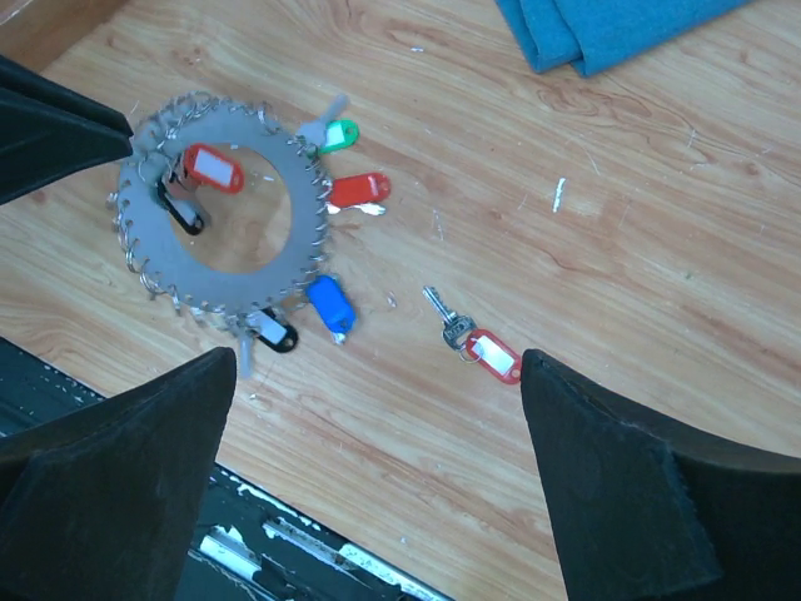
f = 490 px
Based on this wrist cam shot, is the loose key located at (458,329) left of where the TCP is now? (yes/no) No.
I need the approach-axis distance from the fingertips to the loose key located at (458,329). ~13.0cm.
